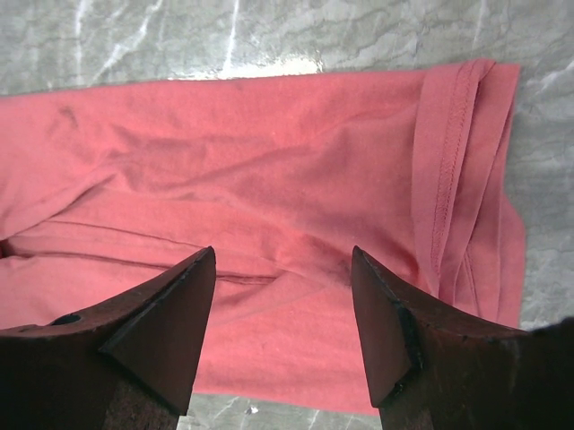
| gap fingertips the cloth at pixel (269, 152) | 84 mm. |
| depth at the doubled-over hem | 172 mm. |
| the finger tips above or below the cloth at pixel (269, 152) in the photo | Below. |
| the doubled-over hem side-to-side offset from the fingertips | 85 mm to the right. |
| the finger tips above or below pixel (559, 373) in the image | Above. |
